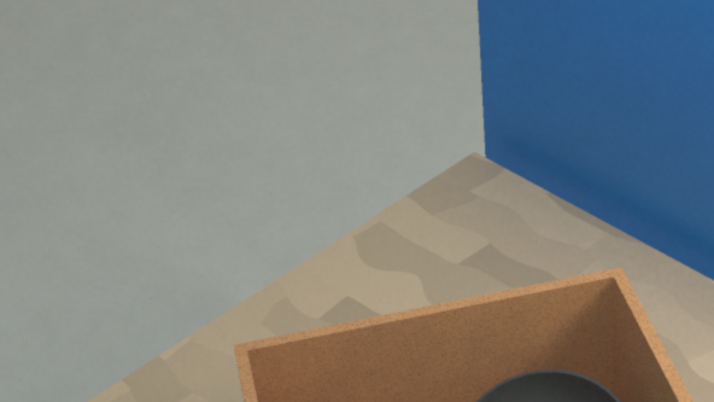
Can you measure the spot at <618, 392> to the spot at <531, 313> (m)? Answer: 0.14 m
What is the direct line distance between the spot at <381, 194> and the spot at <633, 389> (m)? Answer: 1.50 m
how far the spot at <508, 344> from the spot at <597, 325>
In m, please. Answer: 0.09 m
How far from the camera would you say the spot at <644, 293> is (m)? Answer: 1.71 m
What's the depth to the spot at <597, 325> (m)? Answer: 1.52 m
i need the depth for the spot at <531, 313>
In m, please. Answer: 1.49 m
